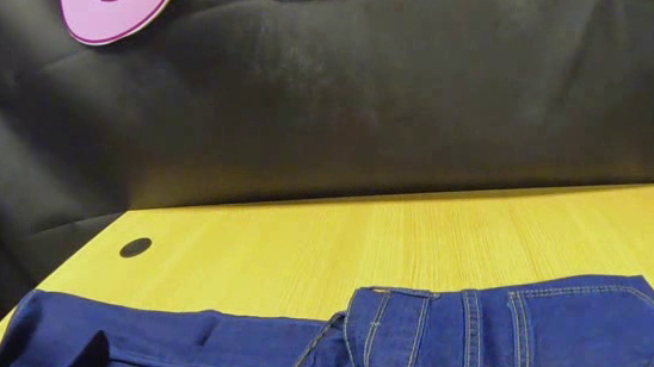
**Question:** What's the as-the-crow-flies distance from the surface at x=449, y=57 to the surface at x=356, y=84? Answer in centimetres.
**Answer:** ~12.6 centimetres.

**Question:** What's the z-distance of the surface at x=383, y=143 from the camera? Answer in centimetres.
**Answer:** ~51.9 centimetres.

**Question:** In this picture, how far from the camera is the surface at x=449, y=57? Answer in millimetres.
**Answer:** ~443 millimetres.

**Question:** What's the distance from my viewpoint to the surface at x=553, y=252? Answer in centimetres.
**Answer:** ~36.4 centimetres.

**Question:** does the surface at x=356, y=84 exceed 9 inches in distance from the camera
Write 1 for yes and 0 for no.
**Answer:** 1

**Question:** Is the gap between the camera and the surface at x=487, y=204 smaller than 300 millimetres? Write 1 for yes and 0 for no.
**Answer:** 0

